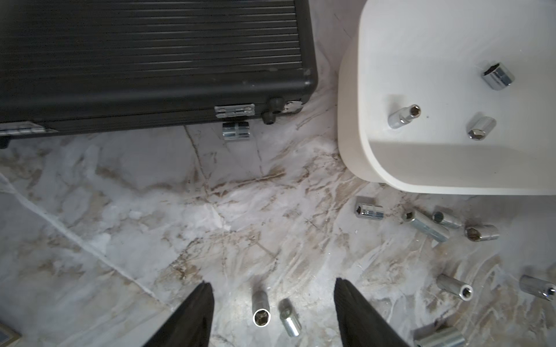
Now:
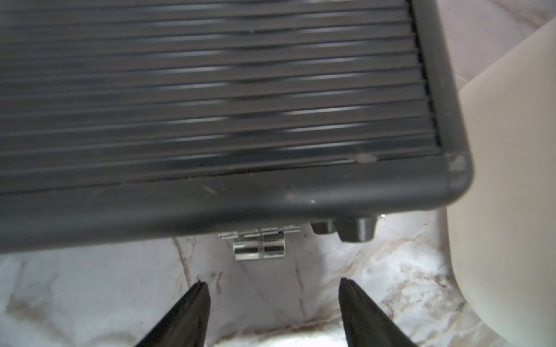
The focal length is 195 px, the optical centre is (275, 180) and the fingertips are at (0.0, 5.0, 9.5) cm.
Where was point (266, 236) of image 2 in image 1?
[238, 119]
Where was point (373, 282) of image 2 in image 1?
[299, 157]
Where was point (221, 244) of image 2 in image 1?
[215, 137]
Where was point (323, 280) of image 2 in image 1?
[272, 156]
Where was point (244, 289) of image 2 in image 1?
[229, 160]
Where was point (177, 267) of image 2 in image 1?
[191, 149]
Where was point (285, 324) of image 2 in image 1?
[252, 178]
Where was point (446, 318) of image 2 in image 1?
[336, 175]
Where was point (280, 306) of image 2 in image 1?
[249, 169]
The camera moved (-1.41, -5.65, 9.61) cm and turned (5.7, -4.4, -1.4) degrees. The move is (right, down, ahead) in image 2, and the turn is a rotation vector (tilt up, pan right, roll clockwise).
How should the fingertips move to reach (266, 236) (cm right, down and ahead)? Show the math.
Match in image 1: (238, 119)
Lens distortion: small, but non-square pixels can throw off triangulation
Estimated depth ~ 10.3 cm
Right of the camera ~ -0.5 cm
Down from the camera ~ 2.8 cm
From the fingertips = (right, down, depth) - fingertips = (-0.5, 2.8, 10.3) - (0.0, 5.0, 9.5) = (-0.5, -2.2, 0.8) cm
Between the fingers? no
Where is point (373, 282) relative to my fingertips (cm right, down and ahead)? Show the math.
Match in image 1: (299, 157)
Lens distortion: small, but non-square pixels can throw off triangulation
Estimated depth ~ 11.2 cm
Right of the camera ~ 5.7 cm
Down from the camera ~ 5.5 cm
From the fingertips = (right, down, depth) - fingertips = (5.7, 5.5, 11.2) - (0.0, 5.0, 9.5) = (5.7, 0.5, 1.7) cm
Between the fingers? no
